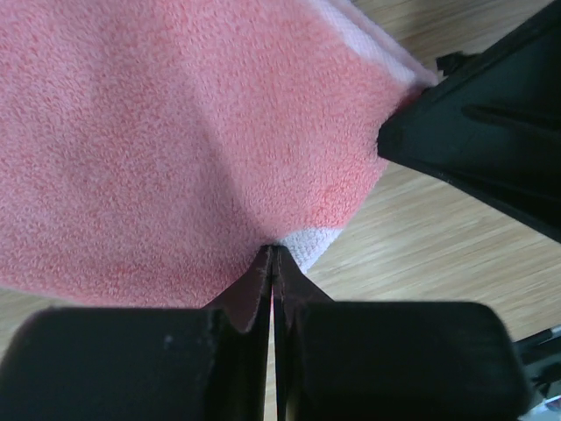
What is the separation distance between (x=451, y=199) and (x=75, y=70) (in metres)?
0.157

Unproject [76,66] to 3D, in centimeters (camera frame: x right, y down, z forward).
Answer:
(-5.4, -3.9, 9.0)

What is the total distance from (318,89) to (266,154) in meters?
0.027

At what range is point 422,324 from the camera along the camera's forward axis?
33 mm

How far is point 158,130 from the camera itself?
104mm

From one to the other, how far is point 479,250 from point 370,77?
12.6 centimetres

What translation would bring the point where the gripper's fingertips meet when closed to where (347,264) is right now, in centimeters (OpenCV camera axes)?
(3.6, 0.7, 1.9)

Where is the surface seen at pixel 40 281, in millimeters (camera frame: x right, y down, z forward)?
(-81, 24, 115)

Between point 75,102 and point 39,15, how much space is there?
21mm

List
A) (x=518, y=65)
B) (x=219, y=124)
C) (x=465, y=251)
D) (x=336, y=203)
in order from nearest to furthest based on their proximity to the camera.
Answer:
(x=518, y=65) < (x=219, y=124) < (x=336, y=203) < (x=465, y=251)

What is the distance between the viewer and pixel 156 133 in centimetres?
10.5

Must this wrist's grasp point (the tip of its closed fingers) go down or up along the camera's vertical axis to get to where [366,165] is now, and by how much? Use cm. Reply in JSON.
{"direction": "up", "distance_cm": 3.6}

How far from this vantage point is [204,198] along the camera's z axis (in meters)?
0.117

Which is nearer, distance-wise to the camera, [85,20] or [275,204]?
[85,20]

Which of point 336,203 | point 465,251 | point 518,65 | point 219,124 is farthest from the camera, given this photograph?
point 465,251

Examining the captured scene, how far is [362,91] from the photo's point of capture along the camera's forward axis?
0.371ft

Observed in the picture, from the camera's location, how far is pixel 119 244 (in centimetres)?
11.6

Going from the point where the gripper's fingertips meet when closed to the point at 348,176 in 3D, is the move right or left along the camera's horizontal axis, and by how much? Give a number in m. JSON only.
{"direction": "right", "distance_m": 0.028}

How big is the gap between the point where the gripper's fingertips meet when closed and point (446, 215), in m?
0.087

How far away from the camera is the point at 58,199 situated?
0.105 meters

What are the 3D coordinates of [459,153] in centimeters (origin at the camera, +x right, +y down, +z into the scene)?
(5.4, -1.8, 10.3)

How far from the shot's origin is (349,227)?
0.514 ft

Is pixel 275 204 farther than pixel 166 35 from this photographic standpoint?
Yes

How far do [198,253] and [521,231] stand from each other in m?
0.173

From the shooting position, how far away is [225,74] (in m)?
0.104

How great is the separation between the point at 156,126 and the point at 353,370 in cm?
9.4

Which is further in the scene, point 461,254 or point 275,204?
point 461,254
